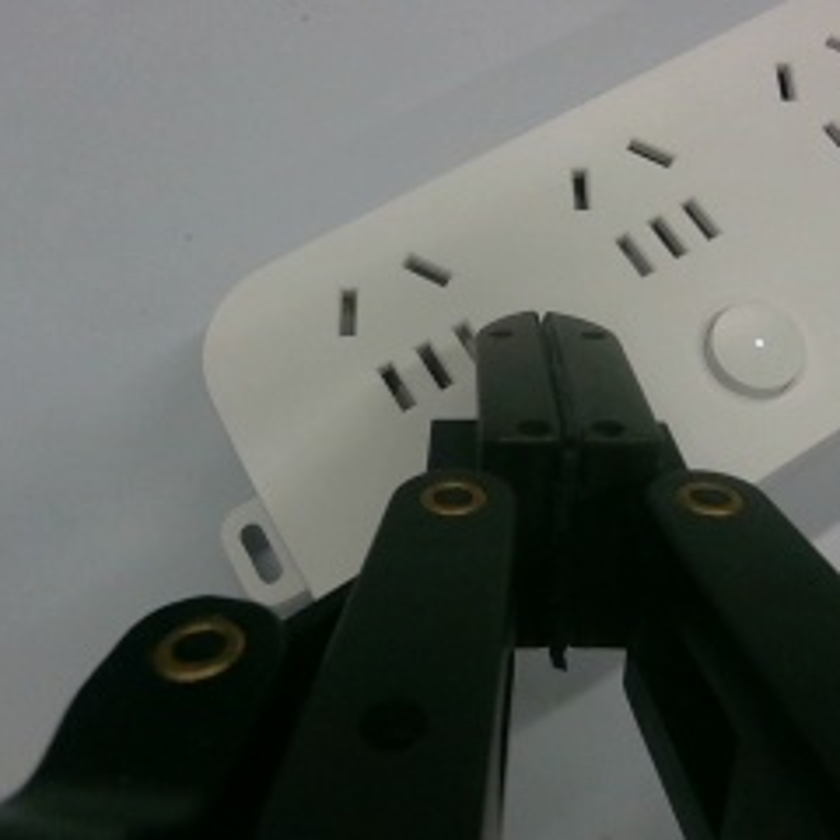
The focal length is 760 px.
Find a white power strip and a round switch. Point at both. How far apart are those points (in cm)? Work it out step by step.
White power strip: at (834, 194), depth ≈ 12.3 cm
Round switch: at (757, 344), depth ≈ 11.3 cm
Offset in the image plane ≈ 3.0 cm
Depth offset = 12.3 − 11.3 = 1.0 cm
Distance = √(offset in the image plane² + depth offset²) = √(3.0² + 1.0²) = 3.2 cm
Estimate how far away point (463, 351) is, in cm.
11.3
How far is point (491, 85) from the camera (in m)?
0.167
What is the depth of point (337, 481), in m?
0.107
